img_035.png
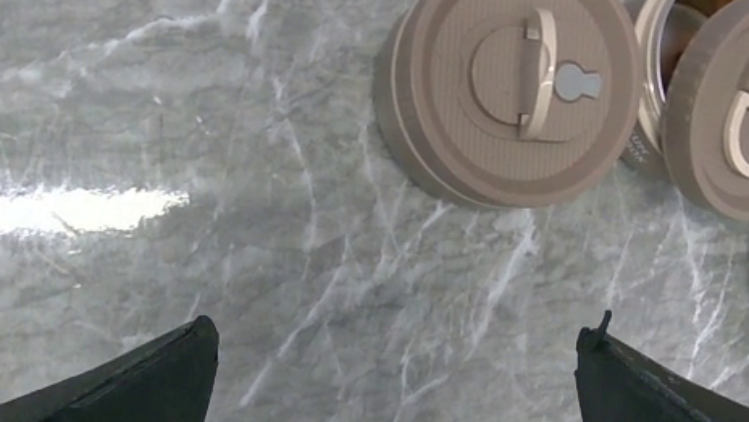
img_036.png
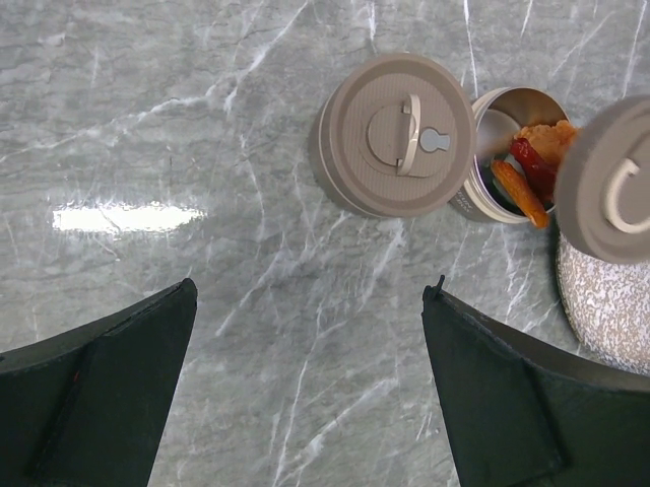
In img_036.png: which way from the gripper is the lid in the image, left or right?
Right
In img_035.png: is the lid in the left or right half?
Right
